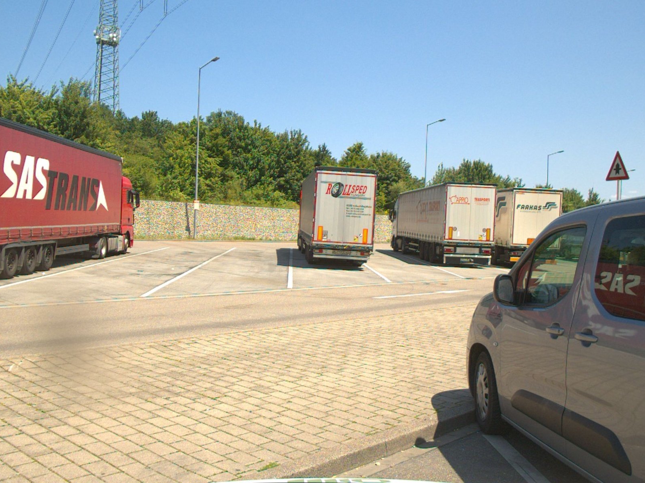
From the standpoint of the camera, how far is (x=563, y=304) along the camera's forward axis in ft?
13.8

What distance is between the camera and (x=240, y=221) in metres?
51.7

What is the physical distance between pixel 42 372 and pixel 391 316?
6330mm

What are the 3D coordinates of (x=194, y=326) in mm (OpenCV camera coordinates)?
(-2018, 1280, 10259)

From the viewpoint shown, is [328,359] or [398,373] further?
[328,359]

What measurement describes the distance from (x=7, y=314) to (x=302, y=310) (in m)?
5.44

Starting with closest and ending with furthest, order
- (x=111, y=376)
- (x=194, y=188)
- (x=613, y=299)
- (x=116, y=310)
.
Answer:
(x=613, y=299) → (x=111, y=376) → (x=116, y=310) → (x=194, y=188)

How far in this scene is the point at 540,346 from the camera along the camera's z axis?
4.25 metres

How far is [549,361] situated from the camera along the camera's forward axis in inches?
163

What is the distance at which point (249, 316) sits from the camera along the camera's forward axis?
11.7 m

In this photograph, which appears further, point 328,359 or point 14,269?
point 14,269

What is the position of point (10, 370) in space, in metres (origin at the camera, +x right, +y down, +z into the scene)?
(-3.03, 1.20, 6.24)

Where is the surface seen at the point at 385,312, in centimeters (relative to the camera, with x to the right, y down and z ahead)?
(124, 134, 1285)

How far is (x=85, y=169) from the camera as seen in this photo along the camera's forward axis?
902 inches

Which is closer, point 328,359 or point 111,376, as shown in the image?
point 111,376

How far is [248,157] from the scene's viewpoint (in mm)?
56559

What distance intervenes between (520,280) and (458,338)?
4.56 m

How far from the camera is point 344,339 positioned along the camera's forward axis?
873cm

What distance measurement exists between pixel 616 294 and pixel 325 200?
23.2 m

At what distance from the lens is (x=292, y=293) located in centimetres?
1707

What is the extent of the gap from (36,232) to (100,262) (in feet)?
17.8

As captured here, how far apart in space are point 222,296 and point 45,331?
683cm

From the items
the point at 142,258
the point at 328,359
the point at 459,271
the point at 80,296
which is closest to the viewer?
the point at 328,359
